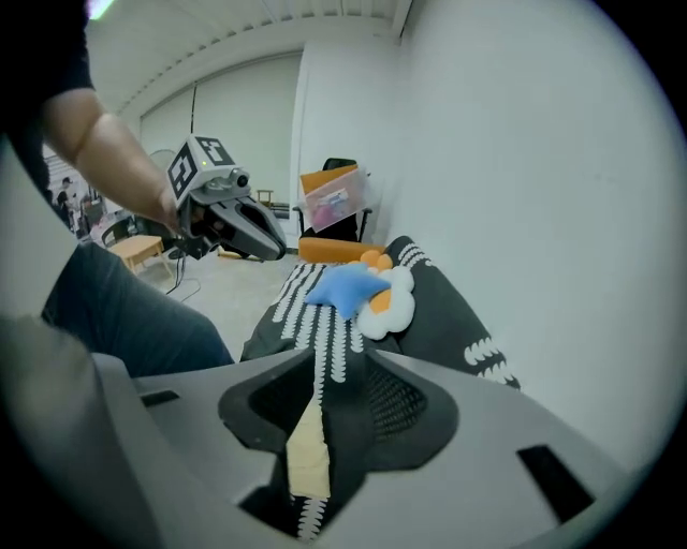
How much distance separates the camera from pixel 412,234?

89.7cm

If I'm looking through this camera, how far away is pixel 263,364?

7.7cm

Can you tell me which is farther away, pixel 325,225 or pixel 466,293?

Pixel 325,225

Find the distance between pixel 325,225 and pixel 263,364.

128.6cm

